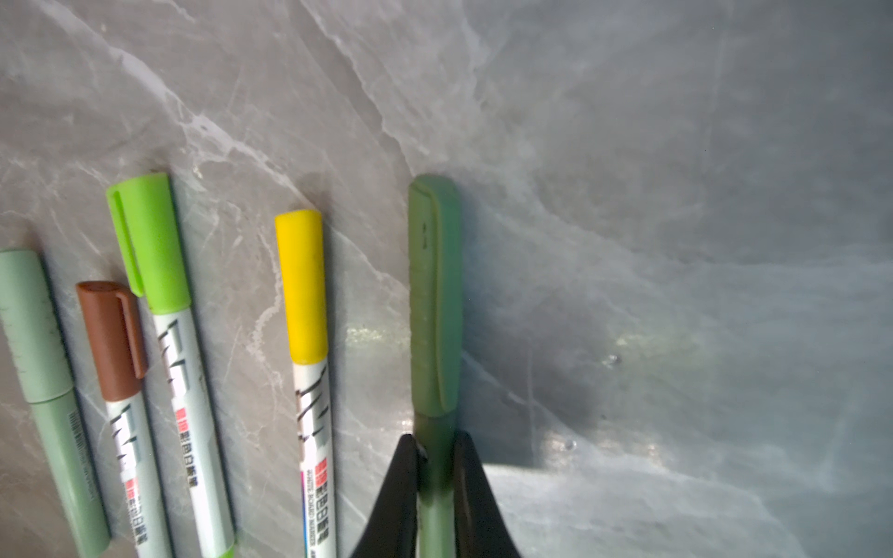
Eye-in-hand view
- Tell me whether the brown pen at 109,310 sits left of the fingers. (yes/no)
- Yes.
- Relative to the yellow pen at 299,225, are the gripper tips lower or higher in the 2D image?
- Lower.
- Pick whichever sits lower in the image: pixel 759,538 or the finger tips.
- Pixel 759,538.
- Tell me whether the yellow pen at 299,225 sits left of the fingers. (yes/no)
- Yes.
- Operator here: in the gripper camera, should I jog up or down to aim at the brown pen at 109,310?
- Up.
